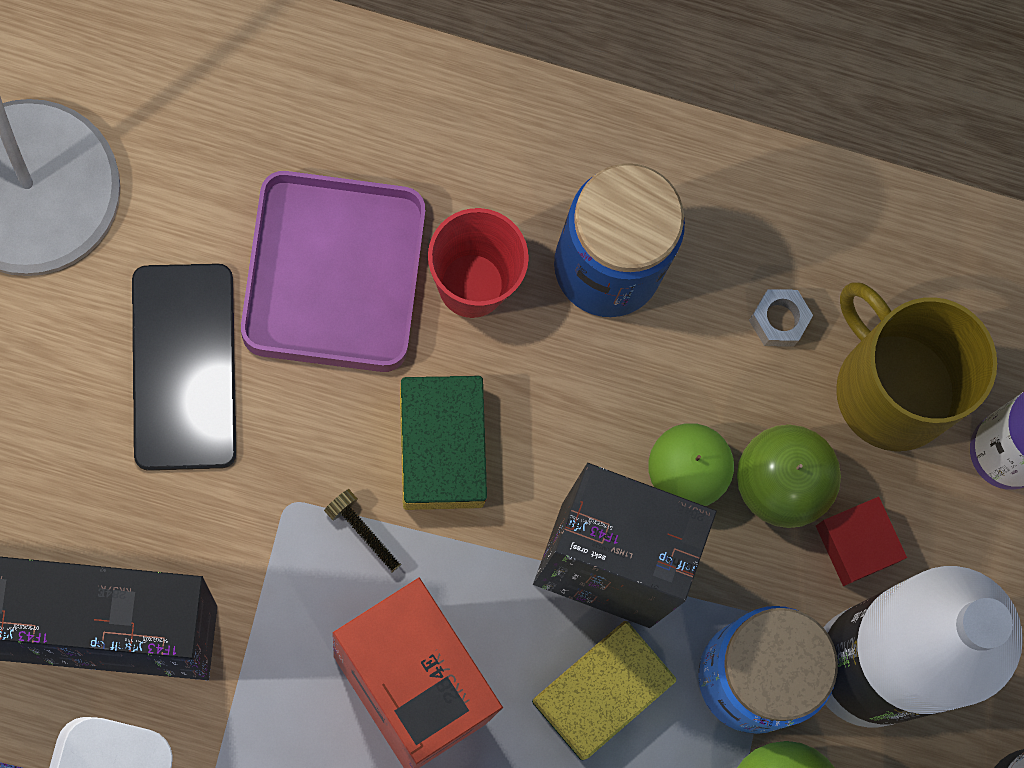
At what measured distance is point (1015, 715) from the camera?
1.668m

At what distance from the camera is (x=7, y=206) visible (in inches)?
65.84

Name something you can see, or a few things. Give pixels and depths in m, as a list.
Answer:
- jar [768, 670]: 1.545 m

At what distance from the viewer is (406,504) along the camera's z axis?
164.0 centimetres

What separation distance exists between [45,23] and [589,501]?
0.575 m

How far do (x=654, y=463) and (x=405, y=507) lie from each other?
182 mm

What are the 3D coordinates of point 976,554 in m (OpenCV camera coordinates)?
(0.341, 0.125, 1.690)

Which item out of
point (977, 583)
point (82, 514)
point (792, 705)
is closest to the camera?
point (977, 583)

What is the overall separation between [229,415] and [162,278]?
11.3cm

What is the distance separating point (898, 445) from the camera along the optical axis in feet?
5.509

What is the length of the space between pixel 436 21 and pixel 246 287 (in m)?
1.027

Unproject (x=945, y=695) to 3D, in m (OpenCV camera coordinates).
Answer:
(0.268, 0.193, 1.423)

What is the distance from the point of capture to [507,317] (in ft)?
5.581

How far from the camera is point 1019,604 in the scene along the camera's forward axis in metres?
1.685

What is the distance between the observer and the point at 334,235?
170.1 centimetres

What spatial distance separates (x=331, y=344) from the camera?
1684 millimetres

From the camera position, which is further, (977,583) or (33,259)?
(33,259)

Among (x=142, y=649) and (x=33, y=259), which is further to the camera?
(x=33, y=259)
